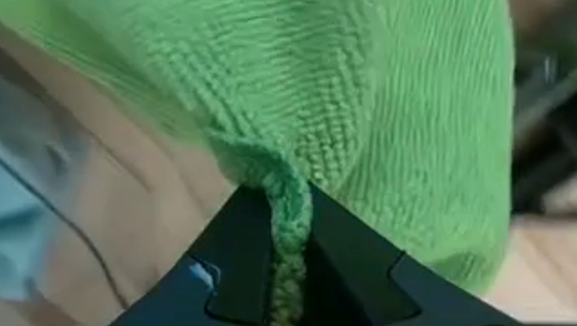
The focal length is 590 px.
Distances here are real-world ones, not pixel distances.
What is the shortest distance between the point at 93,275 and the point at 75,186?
0.198 ft

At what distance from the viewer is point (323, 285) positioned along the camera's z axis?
0.080 m

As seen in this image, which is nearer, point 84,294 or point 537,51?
point 537,51

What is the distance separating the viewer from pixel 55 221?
0.278m

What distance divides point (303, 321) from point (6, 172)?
0.197 metres

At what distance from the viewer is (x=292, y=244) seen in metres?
0.090

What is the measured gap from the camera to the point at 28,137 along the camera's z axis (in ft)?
0.854

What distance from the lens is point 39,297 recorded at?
13.64 inches

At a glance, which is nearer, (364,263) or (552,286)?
(364,263)

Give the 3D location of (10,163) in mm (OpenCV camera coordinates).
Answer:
(-120, 0, 245)

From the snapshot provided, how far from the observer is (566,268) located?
0.341m

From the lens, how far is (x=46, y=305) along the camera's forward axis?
0.349 m

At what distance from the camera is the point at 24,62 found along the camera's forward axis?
27.5 centimetres

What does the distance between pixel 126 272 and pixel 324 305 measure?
0.908ft

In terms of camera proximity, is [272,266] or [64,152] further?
[64,152]

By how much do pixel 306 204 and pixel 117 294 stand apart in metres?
0.281

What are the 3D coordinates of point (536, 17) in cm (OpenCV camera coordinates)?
(11.6, -6.9, 28.6)

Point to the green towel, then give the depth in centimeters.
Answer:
(283, 195), 9.8 centimeters
